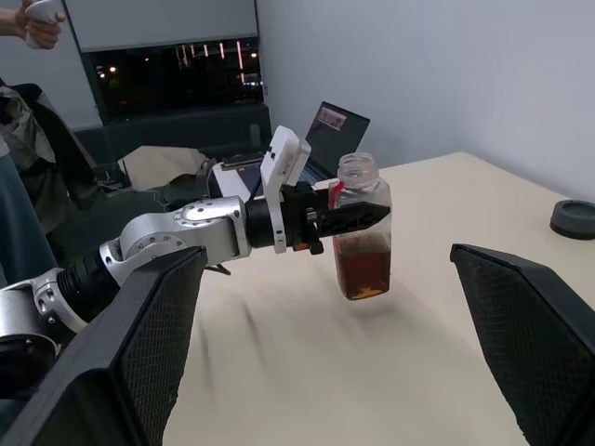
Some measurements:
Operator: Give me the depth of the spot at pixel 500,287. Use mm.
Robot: Approx. 81 mm
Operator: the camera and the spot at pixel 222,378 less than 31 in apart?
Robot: Yes
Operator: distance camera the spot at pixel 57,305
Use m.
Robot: Approx. 0.297 m
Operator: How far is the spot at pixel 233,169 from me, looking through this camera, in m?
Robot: Approx. 1.205 m
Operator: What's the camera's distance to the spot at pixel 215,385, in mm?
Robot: Approx. 363 mm
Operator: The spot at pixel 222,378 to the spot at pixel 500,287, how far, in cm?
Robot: Approx. 34.2 cm
